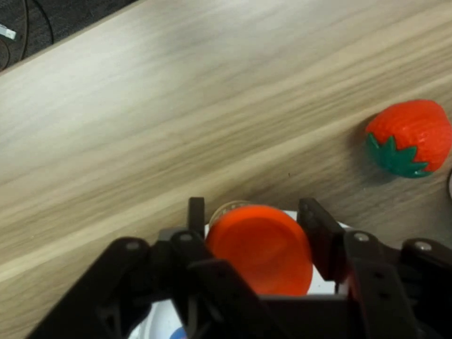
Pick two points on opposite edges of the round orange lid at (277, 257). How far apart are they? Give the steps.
True size ≈ 4.9 cm
Opposite edges: (226, 212), (309, 286)
Apparent size = √((309 − 226)² + (286 − 212)²) = 111 px
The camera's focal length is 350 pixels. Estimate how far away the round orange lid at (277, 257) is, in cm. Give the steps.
Depth = focal length × true size ÷ apparent size = 350 × 4.9 ÷ 111 = 15.5 cm
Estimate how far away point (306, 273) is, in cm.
15.2
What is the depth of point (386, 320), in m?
0.077
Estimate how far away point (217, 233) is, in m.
0.153
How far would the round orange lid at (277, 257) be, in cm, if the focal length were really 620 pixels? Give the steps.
Depth = focal length × true size ÷ apparent size = 620 × 4.9 ÷ 111 = 27.4 cm
